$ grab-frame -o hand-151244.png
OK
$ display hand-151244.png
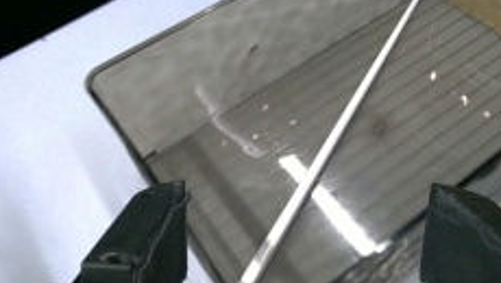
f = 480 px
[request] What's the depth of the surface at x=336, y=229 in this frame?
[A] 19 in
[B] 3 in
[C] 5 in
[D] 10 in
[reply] [D] 10 in
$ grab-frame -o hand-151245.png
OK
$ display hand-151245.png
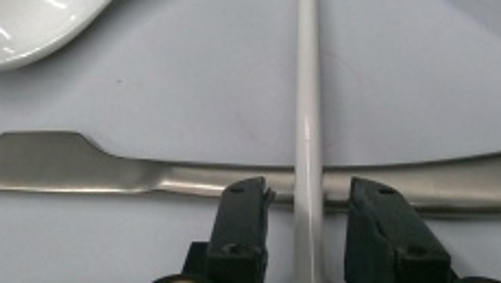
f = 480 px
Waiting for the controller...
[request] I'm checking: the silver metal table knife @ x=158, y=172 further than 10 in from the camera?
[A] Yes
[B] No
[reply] [B] No
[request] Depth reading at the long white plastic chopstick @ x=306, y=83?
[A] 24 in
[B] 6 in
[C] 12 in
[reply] [B] 6 in
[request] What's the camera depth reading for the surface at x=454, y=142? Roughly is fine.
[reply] 5 in.
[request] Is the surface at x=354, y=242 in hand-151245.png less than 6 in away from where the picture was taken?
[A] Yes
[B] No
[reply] [A] Yes
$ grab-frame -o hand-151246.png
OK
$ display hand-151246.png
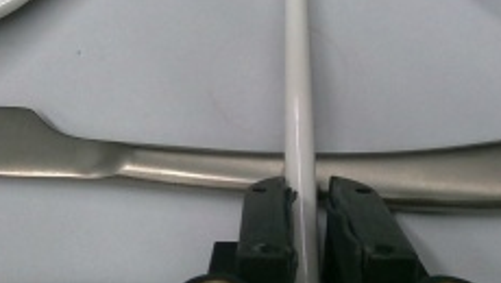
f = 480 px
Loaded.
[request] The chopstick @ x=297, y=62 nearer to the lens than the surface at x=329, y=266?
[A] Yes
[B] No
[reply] [B] No
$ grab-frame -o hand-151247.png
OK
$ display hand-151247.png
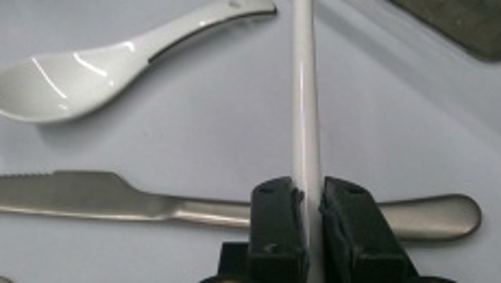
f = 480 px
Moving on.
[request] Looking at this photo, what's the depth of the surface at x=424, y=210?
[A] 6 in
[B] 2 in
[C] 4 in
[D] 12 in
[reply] [A] 6 in
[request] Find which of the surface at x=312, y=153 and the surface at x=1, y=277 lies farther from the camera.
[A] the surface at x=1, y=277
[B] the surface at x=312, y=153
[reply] [A] the surface at x=1, y=277
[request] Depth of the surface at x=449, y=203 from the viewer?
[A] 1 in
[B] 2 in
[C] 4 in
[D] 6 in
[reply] [D] 6 in
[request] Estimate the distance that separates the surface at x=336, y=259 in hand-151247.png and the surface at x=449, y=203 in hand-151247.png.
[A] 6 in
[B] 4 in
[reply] [B] 4 in
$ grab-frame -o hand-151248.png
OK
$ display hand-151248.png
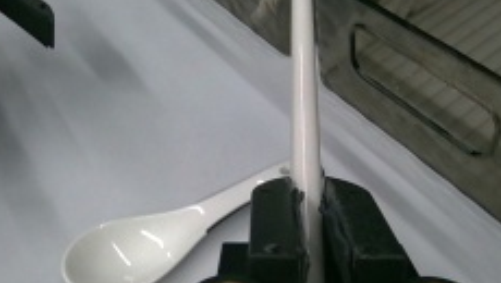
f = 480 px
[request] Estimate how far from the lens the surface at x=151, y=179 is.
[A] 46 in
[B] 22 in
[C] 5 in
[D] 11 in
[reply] [D] 11 in
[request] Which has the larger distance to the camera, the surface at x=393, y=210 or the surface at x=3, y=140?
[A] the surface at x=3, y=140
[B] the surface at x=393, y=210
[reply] [A] the surface at x=3, y=140
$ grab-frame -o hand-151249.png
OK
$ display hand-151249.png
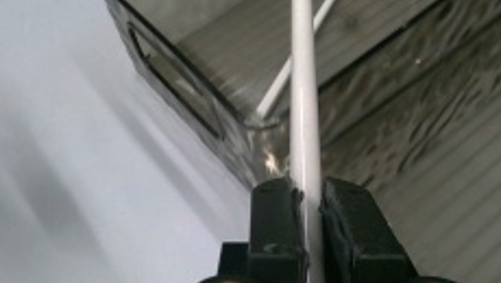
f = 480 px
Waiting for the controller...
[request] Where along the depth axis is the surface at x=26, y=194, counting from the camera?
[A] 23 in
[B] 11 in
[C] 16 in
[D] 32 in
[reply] [B] 11 in
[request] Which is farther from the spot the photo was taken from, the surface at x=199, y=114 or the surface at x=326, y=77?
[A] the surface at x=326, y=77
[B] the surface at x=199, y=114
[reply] [A] the surface at x=326, y=77
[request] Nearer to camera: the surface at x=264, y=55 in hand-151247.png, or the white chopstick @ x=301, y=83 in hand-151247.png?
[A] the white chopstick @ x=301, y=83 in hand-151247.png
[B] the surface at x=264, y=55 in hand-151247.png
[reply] [A] the white chopstick @ x=301, y=83 in hand-151247.png
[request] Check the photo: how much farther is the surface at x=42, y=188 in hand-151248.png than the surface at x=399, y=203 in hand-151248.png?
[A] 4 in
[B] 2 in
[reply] [B] 2 in
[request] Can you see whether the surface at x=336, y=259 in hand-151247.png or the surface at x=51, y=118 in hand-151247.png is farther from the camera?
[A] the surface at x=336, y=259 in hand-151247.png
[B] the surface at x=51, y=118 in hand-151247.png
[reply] [B] the surface at x=51, y=118 in hand-151247.png
